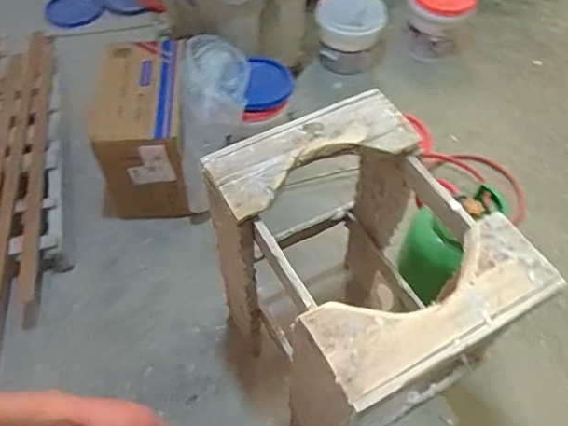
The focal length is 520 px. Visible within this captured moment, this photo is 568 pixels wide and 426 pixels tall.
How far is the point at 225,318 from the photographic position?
160.5 cm

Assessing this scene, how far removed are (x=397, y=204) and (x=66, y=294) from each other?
3.489ft

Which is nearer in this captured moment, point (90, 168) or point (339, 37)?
point (90, 168)

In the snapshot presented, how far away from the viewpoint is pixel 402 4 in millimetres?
2321

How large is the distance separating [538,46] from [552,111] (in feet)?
1.348

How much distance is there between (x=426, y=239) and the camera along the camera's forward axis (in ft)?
5.005

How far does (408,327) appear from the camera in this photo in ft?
2.663

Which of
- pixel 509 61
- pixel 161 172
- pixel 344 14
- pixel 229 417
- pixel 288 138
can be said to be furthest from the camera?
pixel 509 61

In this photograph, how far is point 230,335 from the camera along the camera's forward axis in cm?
157.9

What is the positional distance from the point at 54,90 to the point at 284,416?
4.589 ft

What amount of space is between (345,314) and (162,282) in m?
0.974

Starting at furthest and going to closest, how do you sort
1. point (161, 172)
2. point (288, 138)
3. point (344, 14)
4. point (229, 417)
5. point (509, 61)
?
point (509, 61) > point (344, 14) > point (161, 172) > point (229, 417) > point (288, 138)

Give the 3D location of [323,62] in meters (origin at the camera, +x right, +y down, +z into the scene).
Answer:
(0.162, -0.623, 2.147)

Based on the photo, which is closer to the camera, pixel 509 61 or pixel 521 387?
pixel 521 387

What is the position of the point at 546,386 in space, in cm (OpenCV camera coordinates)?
(76.6, 50.7, 152.4)

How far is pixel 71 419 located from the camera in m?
0.523

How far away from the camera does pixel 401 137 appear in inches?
41.18

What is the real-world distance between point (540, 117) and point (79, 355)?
195.8 centimetres

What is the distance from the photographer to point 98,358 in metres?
1.545

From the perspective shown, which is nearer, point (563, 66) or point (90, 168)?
point (90, 168)

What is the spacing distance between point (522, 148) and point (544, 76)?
0.494 m

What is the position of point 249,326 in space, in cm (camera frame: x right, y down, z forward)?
(-8.8, 29.1, 133.4)

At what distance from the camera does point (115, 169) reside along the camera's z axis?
161.0 cm
